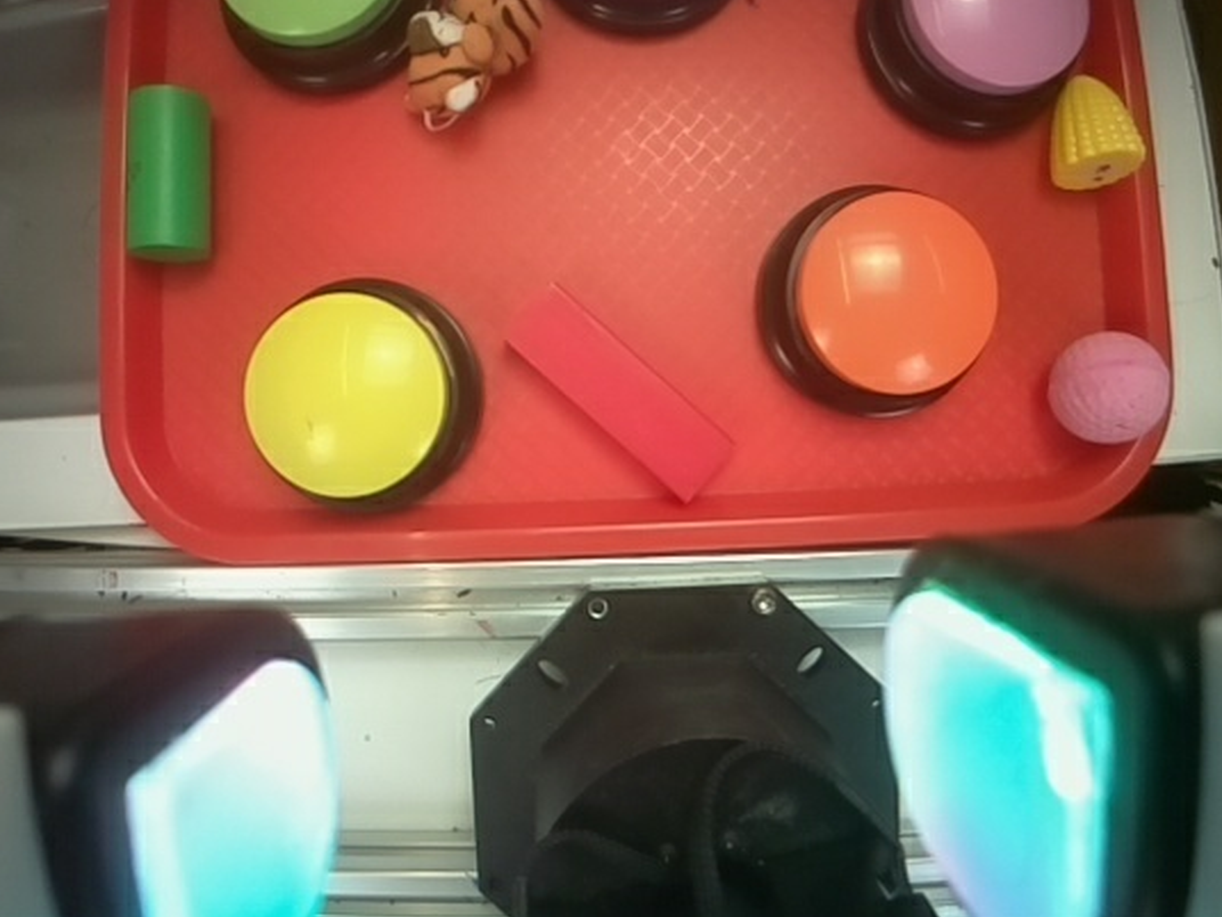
With a dark bar growing down from the image's top, would the orange dome button near 890,299 stay uncovered longer than the yellow corn toy? Answer: yes
Suppose each object is pasted where the other one was. Is the yellow corn toy now to the right or left of the orange dome button near 890,299? Answer: left
Tapping the yellow corn toy on its left side as the camera sees it: will that move the yellow corn toy away from the orange dome button near 890,299? Answer: yes
